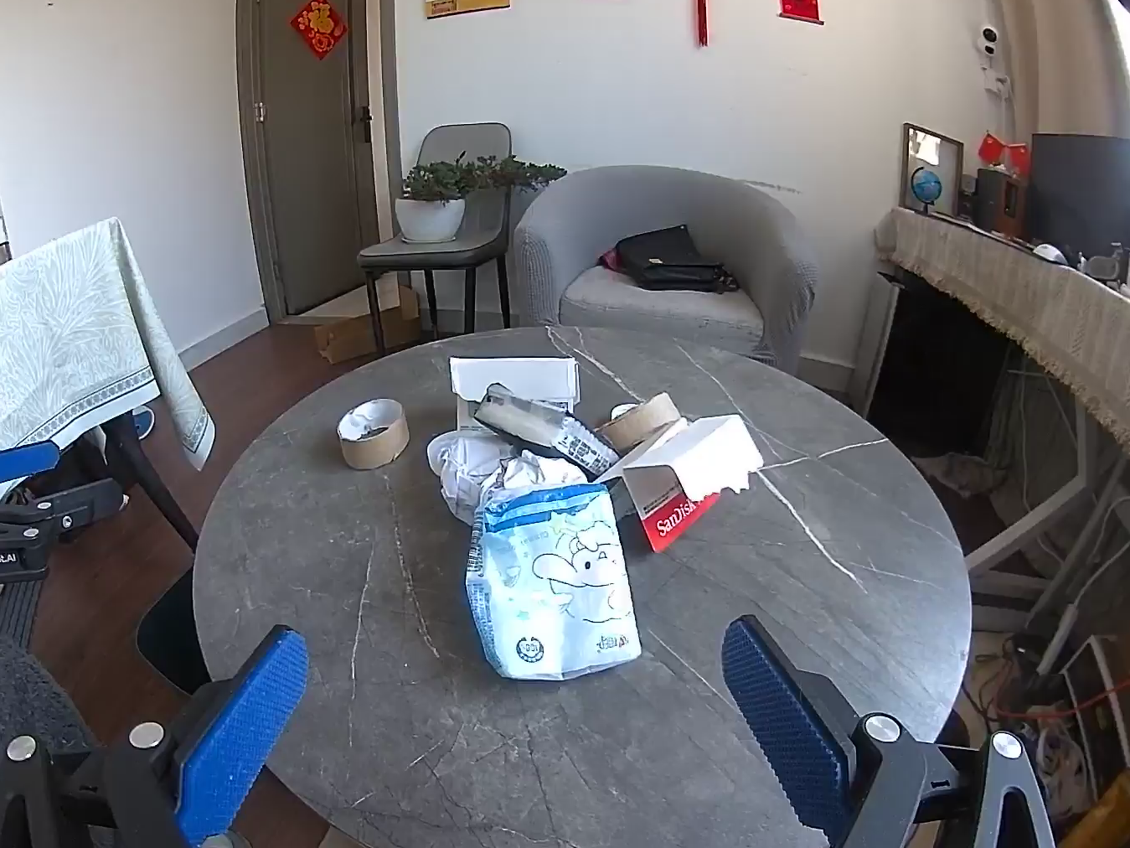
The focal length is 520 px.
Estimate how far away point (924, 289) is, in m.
1.045
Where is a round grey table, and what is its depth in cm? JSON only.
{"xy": [430, 747], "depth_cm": 16.5}
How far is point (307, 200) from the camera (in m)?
2.233
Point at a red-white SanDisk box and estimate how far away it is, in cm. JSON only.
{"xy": [682, 480], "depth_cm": 21.3}
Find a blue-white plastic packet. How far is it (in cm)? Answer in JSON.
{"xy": [557, 589], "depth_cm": 19.7}
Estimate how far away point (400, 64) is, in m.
1.428
